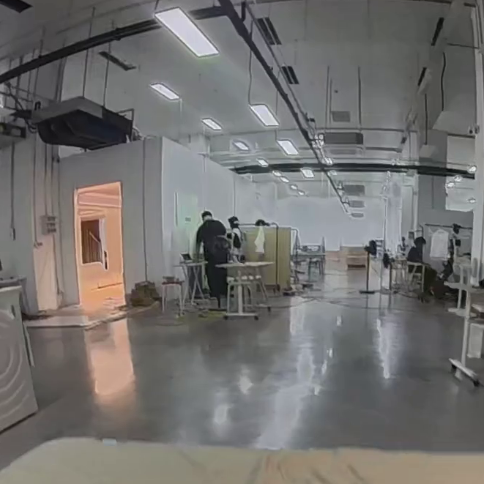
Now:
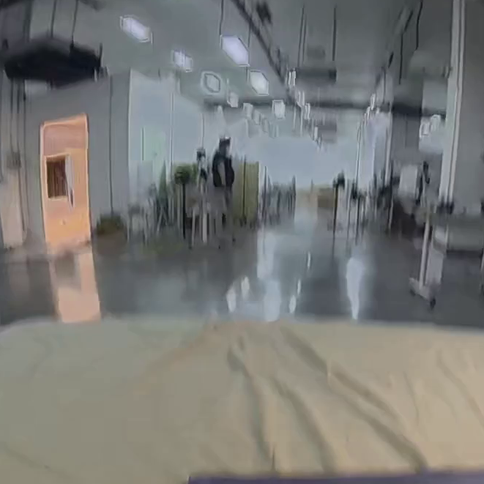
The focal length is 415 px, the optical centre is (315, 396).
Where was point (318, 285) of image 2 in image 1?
[356, 365]
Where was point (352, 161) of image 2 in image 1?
[379, 222]
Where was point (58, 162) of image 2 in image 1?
[93, 223]
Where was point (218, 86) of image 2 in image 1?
[247, 149]
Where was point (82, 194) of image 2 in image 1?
[116, 259]
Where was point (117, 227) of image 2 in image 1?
[152, 296]
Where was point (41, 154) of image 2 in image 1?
[75, 217]
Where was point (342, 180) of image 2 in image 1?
[374, 248]
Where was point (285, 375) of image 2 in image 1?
out of view
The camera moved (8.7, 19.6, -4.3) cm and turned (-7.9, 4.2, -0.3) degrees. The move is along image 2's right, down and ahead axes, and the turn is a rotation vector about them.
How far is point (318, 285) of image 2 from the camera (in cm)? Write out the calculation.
In image 1: (356, 365)
Lens distortion: small
Without the rotation = (356, 365) rotated by (7.9, -4.2, 0.3) degrees = (326, 307)
Parallax in y = 307 − 285 = 22 px
Pixels from centre = 307 − 396 = -89 px
Depth = (focal length × move down − pixels from centre × move ahead) ÷ parallax = (415 × 19.6 − (-89) × (-4.3)) ÷ 22 = (8134 − 382.7) ÷ 22 = 7751.3 ÷ 22 = 352.3 cm
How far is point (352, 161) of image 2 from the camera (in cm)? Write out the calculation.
In image 1: (379, 222)
Lens distortion: too large to triangulate
Depth ≈ 640.0 cm
